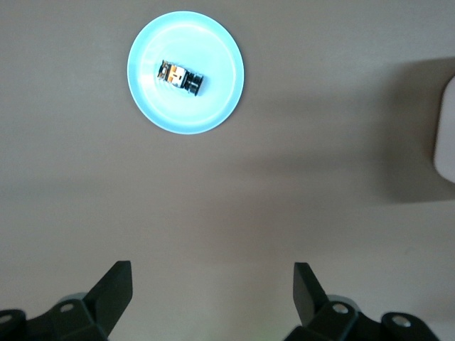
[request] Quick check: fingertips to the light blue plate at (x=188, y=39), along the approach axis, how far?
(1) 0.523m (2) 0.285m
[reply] (2)
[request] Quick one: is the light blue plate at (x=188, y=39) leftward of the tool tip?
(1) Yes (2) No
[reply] (1)
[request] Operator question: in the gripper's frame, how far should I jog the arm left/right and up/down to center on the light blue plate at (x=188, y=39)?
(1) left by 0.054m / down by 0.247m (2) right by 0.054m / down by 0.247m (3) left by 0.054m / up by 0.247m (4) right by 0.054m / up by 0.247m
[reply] (3)
